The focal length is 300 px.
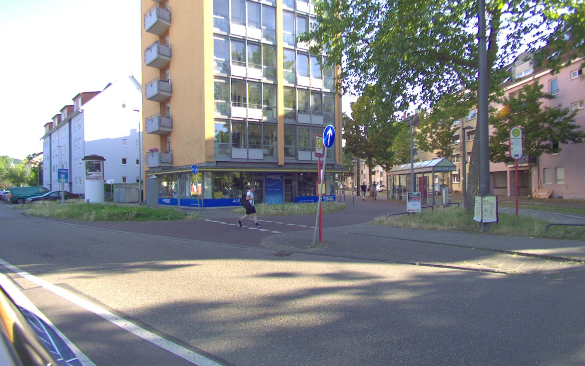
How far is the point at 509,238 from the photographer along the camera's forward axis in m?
9.00

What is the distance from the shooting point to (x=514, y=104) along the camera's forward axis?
89.7 ft

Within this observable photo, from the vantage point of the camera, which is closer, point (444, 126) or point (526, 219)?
point (526, 219)

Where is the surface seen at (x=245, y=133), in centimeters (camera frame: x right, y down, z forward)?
(-295, -328, 2108)

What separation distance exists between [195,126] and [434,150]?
138 feet

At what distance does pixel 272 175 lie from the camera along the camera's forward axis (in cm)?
2322

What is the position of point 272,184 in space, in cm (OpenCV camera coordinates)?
(-121, 19, 2320)

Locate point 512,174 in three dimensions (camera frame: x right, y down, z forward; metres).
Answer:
(25.25, -0.80, 34.28)

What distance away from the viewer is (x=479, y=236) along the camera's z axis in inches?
370

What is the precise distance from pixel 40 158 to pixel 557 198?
95830 mm

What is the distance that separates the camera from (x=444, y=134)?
3954cm

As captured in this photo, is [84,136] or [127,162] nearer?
[84,136]

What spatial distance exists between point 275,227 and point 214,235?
261cm

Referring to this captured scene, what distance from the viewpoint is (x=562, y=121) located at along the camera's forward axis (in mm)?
24785

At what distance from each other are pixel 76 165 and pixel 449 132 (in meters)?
52.9

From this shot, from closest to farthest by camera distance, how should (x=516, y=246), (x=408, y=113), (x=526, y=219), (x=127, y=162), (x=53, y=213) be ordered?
(x=516, y=246)
(x=526, y=219)
(x=408, y=113)
(x=53, y=213)
(x=127, y=162)

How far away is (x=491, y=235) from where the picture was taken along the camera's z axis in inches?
378

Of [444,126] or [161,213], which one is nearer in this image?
[161,213]

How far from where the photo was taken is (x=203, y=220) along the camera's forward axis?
14.8 meters

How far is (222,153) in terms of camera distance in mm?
20631

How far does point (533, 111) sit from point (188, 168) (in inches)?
1197

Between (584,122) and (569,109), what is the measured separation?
3.18m

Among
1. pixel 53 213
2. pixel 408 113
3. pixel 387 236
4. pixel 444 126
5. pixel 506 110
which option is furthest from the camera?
pixel 444 126
